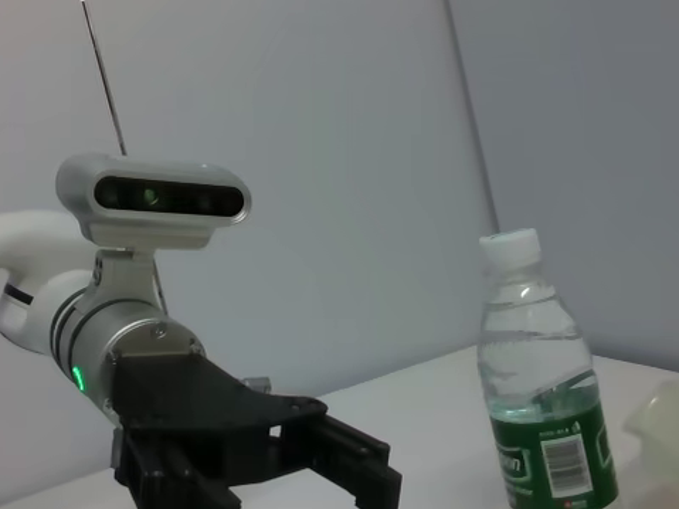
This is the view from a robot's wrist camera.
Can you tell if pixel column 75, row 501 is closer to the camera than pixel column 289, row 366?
yes
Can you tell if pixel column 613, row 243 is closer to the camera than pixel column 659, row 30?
no
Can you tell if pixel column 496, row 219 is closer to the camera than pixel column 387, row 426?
no
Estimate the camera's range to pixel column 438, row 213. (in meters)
0.958 m
